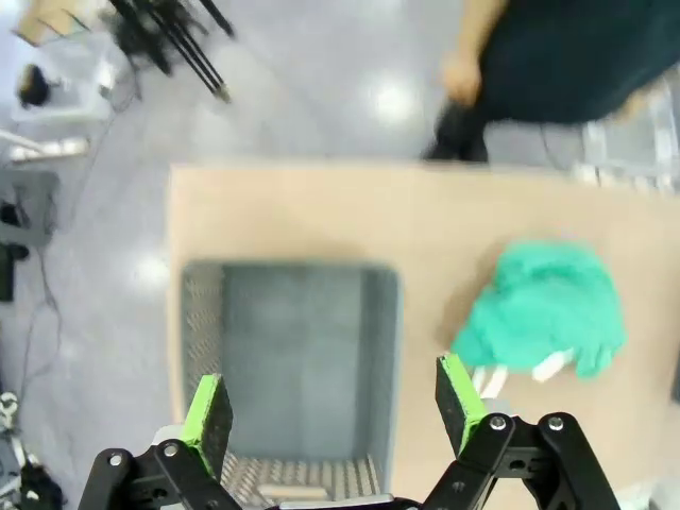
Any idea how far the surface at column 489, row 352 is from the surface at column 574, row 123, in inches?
around 19.8 inches

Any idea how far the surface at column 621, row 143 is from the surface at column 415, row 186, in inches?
around 58.9 inches

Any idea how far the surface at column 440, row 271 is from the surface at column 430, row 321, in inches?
around 2.6 inches

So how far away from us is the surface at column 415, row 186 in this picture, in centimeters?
around 48.5 centimeters

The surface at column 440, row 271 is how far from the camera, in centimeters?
around 48.7 centimeters

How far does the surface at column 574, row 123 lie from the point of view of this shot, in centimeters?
around 61.1 centimeters

